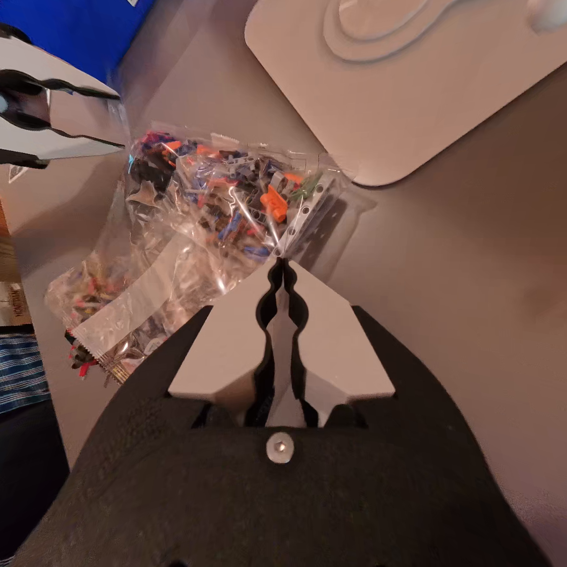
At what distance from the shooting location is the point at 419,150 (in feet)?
0.479

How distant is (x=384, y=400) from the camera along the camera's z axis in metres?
0.063

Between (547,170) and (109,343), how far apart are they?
0.337m

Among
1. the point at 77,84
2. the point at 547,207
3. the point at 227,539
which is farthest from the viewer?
the point at 77,84

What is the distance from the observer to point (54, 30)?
26.8cm

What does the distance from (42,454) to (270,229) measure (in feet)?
1.285

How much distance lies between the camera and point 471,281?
0.131 meters

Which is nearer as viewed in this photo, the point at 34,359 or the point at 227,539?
the point at 227,539

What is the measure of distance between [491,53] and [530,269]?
12.4cm

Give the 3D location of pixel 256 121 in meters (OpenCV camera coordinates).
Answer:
(-0.024, -0.142, 0.209)

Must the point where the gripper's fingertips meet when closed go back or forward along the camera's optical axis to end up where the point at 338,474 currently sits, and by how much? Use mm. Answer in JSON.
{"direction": "back", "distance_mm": 107}

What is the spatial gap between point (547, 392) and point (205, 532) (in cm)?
15.7

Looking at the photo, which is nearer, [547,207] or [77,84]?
[547,207]

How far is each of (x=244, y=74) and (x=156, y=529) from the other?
0.298m

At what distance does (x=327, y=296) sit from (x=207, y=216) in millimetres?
138

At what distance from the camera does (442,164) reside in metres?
0.143

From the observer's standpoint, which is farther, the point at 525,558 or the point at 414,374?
the point at 414,374

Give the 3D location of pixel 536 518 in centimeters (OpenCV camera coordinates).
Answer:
(11.7, 10.8, 10.9)

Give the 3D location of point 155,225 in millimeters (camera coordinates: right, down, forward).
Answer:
(-122, -55, 226)

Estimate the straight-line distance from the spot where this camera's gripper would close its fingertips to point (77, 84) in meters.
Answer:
0.220

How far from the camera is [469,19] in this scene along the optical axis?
14.1 centimetres

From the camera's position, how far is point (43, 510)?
0.268 m

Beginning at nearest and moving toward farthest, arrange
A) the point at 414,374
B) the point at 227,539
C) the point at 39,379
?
the point at 227,539
the point at 414,374
the point at 39,379

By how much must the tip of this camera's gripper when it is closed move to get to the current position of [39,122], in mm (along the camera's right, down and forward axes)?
(-220, -129, 61)

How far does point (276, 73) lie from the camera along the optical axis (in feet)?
0.657

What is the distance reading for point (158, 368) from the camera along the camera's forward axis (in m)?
0.070

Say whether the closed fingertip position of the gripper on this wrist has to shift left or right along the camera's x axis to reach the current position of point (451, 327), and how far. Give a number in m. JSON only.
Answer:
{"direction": "right", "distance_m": 0.093}
